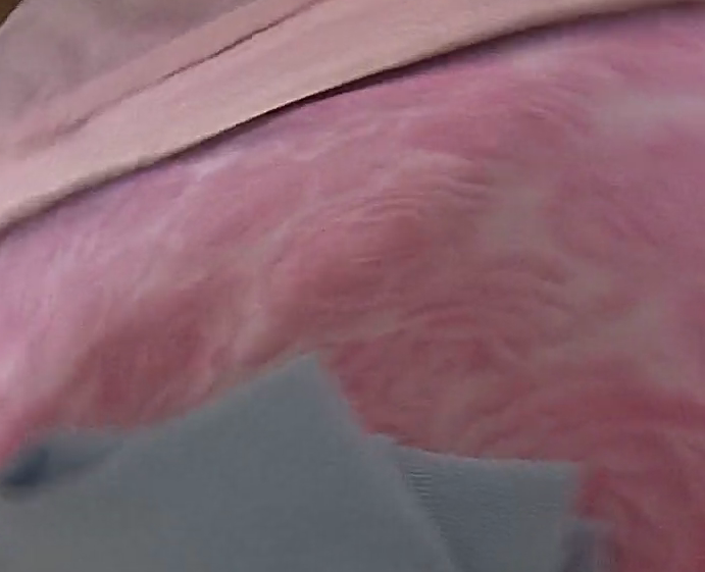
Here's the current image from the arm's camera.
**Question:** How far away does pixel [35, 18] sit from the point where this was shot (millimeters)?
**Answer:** 731 mm

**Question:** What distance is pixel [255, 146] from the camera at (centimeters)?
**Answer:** 58.5 cm

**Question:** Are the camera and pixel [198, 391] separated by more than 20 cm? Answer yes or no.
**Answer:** yes

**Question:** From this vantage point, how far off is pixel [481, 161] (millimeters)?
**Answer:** 415 mm

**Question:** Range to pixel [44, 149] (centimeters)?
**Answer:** 64.2 cm

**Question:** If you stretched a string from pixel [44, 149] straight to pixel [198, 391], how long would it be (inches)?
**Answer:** 15.8 in

